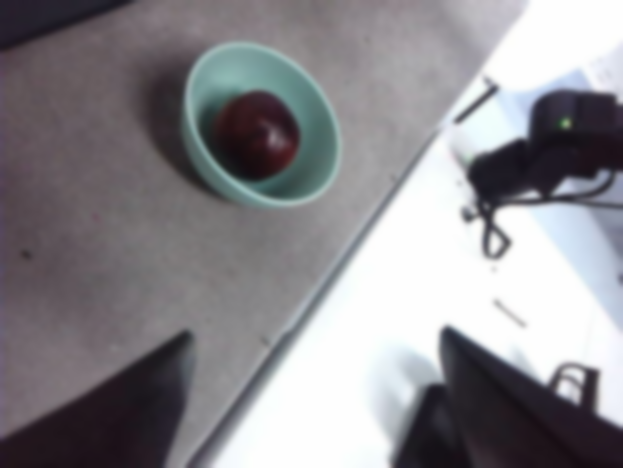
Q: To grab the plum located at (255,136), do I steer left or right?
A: Left
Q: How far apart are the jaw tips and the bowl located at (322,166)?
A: 8.9 inches
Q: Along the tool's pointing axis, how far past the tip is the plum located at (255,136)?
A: 7.7 inches
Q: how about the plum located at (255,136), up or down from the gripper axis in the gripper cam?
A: Up
